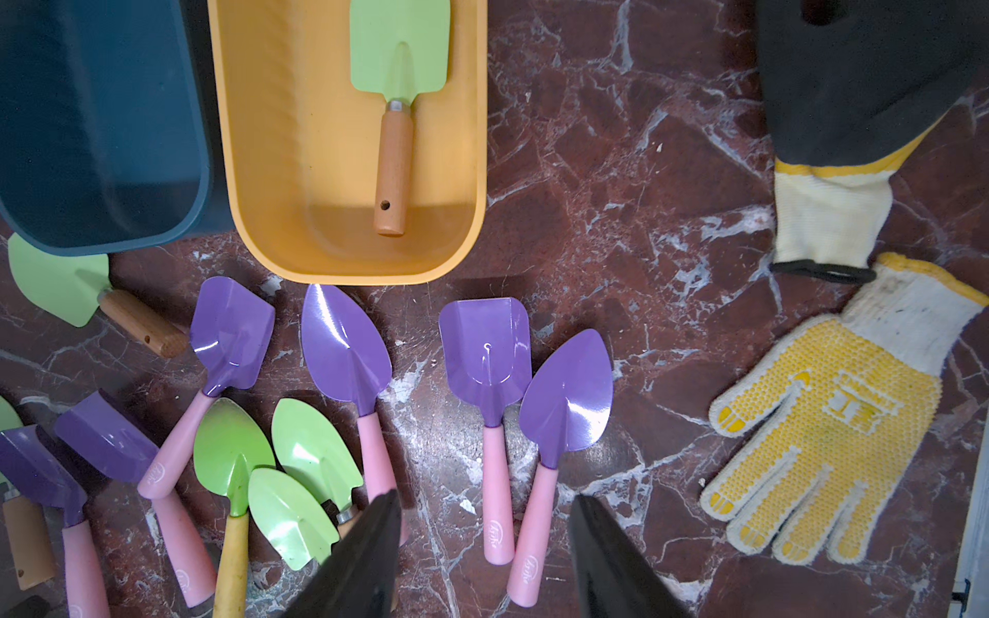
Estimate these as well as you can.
Using only one horizontal arrow key, which one, left or right, walks a crosshair from the yellow glove at (x=846, y=380) onto the purple shovel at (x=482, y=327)? left
Sweeping a ruler's edge top-to-bottom across the picture, which object does it meet first, the purple shovel or the knit glove at (x=863, y=80)? the knit glove
Which side of the image centre has room free of the pink handle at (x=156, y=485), right or left? right
Would the left-right distance between the purple shovel and the yellow glove at (x=846, y=380) start shrinking if the purple shovel rolled toward the right of the picture? yes
Which way should the gripper move sideways to back away from the pink handle, right or left, from the camera's view? right
Do you disagree or agree: the gripper isn't to the left of the knit glove at (x=863, y=80) in the wrist camera image. disagree
